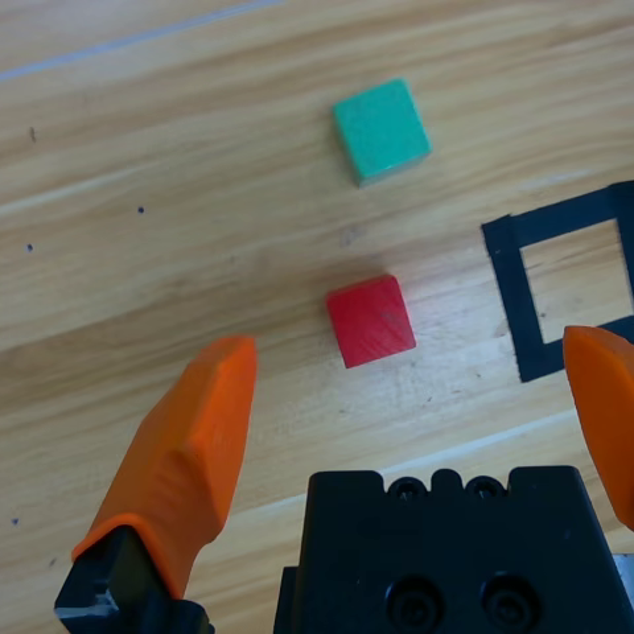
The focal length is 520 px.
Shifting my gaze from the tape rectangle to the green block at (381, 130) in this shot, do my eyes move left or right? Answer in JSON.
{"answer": "left"}
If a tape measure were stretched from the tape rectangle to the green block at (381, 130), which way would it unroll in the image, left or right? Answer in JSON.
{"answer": "left"}
